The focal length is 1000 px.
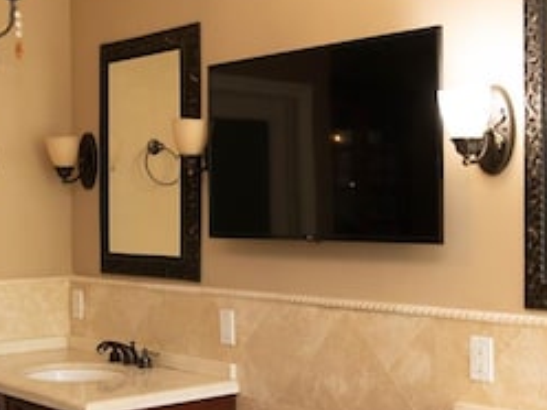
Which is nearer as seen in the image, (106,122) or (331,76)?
(331,76)

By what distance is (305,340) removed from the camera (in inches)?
129

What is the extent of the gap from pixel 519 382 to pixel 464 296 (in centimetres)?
30

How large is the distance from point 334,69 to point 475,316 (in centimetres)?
88

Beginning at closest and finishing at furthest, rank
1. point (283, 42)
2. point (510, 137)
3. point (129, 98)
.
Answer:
point (510, 137) → point (283, 42) → point (129, 98)

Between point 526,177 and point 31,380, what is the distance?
6.56 ft

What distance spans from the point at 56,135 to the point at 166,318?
1.09 meters

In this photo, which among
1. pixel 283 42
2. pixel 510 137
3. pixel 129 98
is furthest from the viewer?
pixel 129 98

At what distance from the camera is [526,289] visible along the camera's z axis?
8.66 ft

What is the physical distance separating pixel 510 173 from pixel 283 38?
105 centimetres

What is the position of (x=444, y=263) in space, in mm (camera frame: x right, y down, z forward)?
(493, 168, 2855)

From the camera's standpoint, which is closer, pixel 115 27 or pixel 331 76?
pixel 331 76

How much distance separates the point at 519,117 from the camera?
2.66 metres

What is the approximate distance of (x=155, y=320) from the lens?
156 inches

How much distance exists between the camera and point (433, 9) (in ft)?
9.46

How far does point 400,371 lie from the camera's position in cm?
296

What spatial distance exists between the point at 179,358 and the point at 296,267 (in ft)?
2.46

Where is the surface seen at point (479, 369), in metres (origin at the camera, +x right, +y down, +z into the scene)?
(0.57, 0.45, 2.73)

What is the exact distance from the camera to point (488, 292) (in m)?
2.74

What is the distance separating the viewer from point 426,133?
2.81 metres

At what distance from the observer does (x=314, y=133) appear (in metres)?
3.14

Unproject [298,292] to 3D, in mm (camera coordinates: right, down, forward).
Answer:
(86, 291, 3329)
